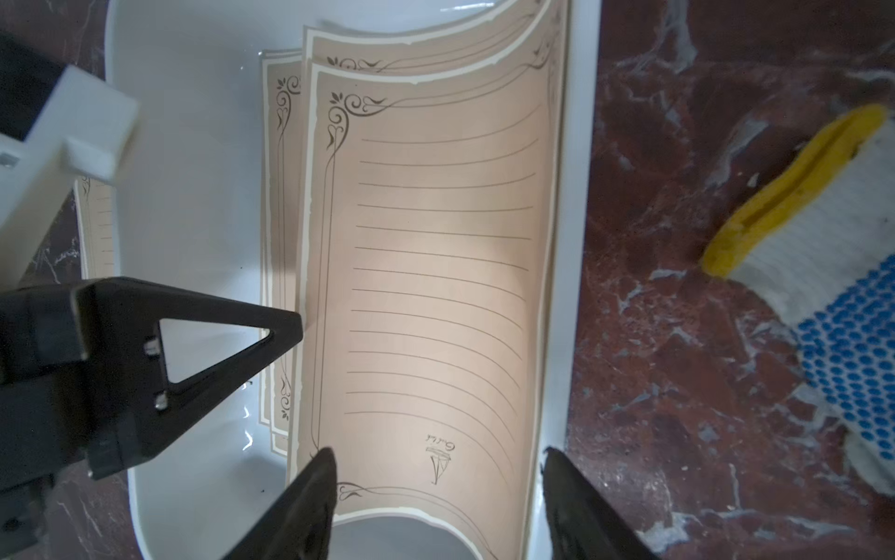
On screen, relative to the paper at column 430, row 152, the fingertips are lower.
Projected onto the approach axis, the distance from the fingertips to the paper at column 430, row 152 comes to 12.7 cm.
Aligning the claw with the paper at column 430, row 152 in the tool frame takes 0.6 cm to the left and 6.9 cm up.
